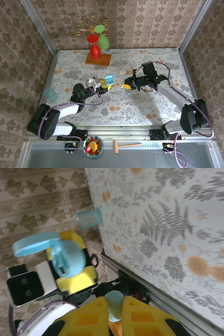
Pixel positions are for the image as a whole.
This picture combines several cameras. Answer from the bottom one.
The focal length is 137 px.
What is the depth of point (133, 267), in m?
0.485
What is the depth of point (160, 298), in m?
0.396
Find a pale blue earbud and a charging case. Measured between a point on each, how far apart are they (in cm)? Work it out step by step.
Pale blue earbud: pixel (114, 306), depth ≈ 8.4 cm
Charging case: pixel (67, 259), depth ≈ 12.9 cm
Difference across the image ≈ 5.1 cm
Depth difference = 12.9 − 8.4 = 4.5 cm
Total distance = √(difference across the image² + depth difference²) = √(5.1² + 4.5²) = 6.8 cm
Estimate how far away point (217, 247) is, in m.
0.207
